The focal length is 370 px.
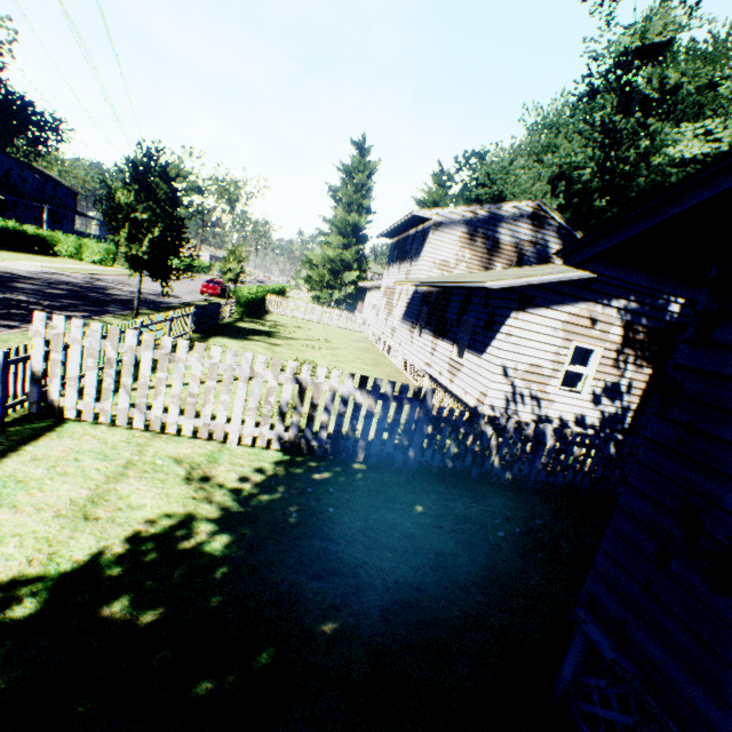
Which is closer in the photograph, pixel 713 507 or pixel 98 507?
pixel 713 507

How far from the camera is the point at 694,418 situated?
2.99 metres

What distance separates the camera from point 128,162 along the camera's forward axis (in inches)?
552

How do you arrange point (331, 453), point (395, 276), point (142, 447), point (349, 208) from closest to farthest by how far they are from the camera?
1. point (142, 447)
2. point (331, 453)
3. point (395, 276)
4. point (349, 208)

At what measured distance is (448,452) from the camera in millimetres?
8094

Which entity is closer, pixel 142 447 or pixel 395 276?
pixel 142 447

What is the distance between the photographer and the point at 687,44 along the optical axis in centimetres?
2583

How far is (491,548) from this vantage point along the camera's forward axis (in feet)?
19.8

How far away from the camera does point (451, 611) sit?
15.0 ft

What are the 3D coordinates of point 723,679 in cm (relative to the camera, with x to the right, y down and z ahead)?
(244, 214, 249)

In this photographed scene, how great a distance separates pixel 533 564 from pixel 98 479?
22.4 ft

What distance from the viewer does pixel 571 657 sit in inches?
144

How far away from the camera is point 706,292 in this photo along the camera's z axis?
122 inches

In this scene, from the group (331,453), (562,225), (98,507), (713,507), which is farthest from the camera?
(562,225)

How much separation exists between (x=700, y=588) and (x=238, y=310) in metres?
25.8

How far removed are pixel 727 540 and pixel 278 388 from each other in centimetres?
1065

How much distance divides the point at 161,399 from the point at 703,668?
7.77 metres

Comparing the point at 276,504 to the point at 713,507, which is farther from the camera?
the point at 276,504

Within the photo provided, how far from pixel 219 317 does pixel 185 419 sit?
14.8 meters

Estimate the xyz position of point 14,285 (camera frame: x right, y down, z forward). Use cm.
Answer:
(-1719, -394, 1789)

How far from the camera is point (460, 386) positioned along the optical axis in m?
12.3

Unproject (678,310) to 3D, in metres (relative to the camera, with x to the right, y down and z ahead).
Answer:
(9.28, -1.65, 10.86)

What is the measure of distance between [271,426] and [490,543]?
5308 millimetres
